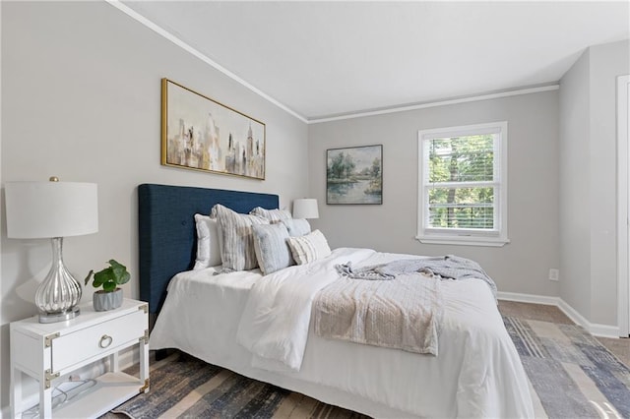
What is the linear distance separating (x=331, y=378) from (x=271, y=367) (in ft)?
1.19

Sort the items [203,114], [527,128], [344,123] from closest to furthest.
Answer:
[203,114]
[527,128]
[344,123]

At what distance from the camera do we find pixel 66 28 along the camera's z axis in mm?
1708

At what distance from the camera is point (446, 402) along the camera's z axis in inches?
49.3

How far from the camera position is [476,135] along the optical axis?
3.67 metres

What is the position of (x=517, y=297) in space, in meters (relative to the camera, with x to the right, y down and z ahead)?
(2.44, 1.06, 3.45)

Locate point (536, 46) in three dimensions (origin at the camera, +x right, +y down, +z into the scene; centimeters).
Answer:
(198, -145, 255)

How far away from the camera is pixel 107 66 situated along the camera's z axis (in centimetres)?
192

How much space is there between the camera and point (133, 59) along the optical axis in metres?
2.06

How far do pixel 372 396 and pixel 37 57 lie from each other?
8.32ft

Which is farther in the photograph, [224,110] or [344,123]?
[344,123]

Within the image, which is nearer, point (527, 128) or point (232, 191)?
point (232, 191)

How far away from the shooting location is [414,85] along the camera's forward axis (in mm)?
3320

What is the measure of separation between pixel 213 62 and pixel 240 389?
2751 millimetres

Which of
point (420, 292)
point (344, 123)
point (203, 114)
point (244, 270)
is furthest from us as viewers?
point (344, 123)

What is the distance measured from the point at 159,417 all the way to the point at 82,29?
2.34 metres

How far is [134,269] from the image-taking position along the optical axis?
6.79 ft

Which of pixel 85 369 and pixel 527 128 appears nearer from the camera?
pixel 85 369

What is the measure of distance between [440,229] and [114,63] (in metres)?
3.82

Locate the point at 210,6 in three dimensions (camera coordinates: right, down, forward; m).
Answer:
(-0.74, -1.43, 2.02)

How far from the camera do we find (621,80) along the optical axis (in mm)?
2484

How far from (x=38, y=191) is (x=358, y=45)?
7.98 feet

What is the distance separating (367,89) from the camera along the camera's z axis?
346 centimetres
